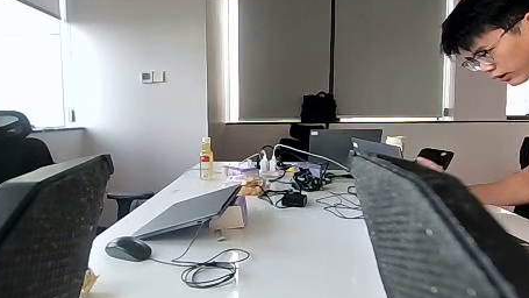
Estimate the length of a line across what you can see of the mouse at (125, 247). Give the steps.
Real size ≈ 9.8 cm
Opposite edges: (106, 244), (151, 252)
Size in the image = sqrt((151 - 106)^2 + (252 - 244)^2) = 46 px
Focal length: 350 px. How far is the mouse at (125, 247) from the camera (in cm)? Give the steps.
Depth = focal length * real size / size in the image = 350 * 9.8 / 46 = 74.6 cm
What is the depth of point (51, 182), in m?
0.071
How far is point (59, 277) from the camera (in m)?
0.073
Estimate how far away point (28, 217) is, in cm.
6.3
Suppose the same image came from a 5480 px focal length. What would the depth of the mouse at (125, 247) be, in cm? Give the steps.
Depth = focal length * real size / size in the image = 5480 * 9.8 / 46 = 1167.5 cm
